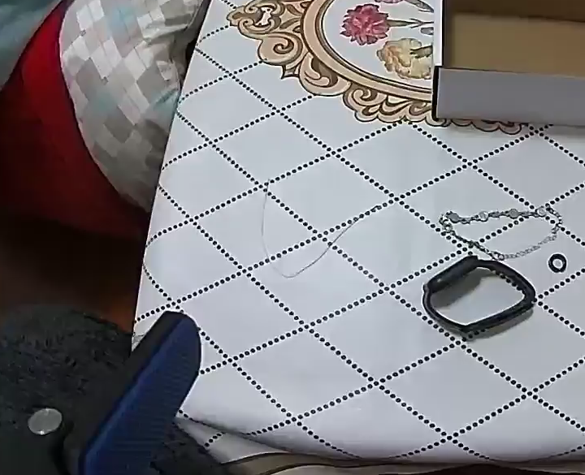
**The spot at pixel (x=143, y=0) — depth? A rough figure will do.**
~45 cm

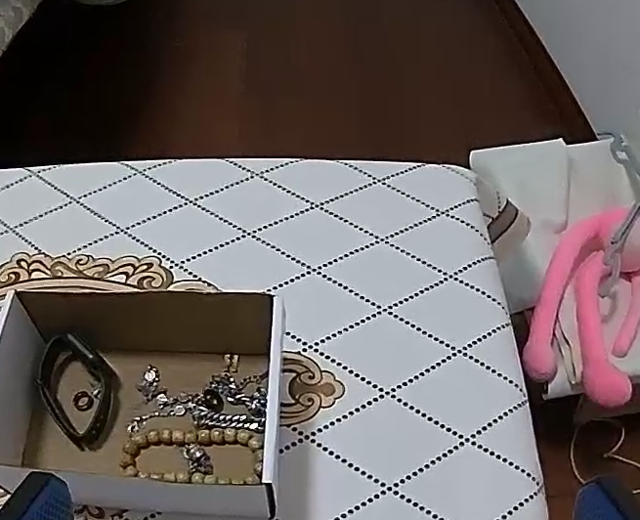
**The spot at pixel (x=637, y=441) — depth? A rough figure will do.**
~81 cm

